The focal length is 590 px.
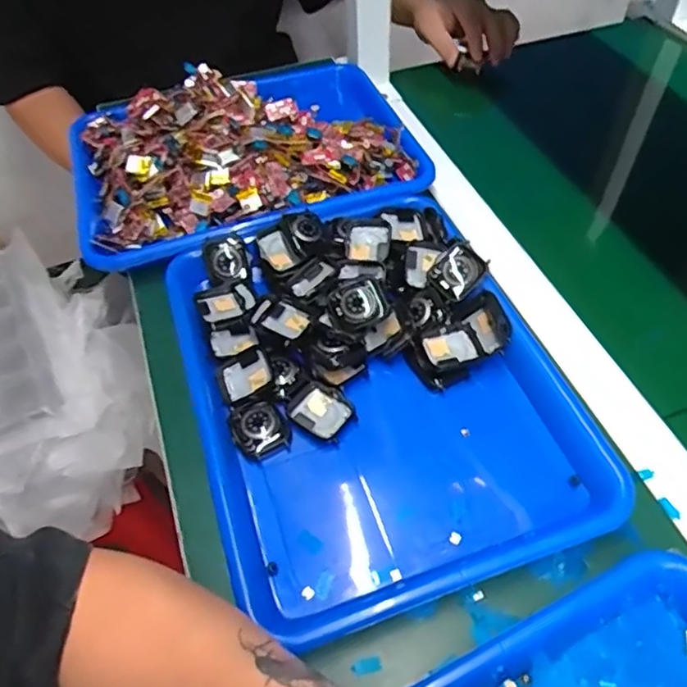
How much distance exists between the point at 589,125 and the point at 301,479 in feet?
2.438

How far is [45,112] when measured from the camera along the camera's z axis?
95.6cm

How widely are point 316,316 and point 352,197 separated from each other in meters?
0.141

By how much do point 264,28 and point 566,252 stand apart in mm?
684

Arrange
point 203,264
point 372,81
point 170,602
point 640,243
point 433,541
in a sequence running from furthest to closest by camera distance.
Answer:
point 640,243 > point 372,81 > point 203,264 > point 433,541 > point 170,602

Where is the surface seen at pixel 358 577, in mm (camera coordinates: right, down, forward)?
(9, 143, 363)

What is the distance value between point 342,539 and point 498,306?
0.666 feet

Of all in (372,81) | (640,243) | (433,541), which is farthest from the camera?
(640,243)

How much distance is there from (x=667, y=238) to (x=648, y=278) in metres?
0.072

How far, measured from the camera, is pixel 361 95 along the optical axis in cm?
68.4

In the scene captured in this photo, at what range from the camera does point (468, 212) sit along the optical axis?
61.6 centimetres

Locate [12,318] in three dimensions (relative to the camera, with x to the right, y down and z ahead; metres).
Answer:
(-0.377, -0.028, 0.677)

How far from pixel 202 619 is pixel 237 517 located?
86 mm

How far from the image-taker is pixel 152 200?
1.785 ft

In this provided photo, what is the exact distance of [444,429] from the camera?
427mm

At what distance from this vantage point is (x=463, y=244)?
469 millimetres

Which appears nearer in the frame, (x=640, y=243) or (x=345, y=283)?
(x=345, y=283)

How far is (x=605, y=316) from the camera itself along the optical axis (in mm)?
1063

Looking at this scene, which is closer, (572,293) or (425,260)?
(425,260)

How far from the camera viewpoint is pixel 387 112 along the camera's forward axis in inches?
27.42

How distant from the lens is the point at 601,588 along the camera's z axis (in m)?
0.333

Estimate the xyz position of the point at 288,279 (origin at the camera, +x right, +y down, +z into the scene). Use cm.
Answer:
(-4.5, -5.3, 48.5)

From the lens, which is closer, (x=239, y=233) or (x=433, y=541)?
(x=433, y=541)
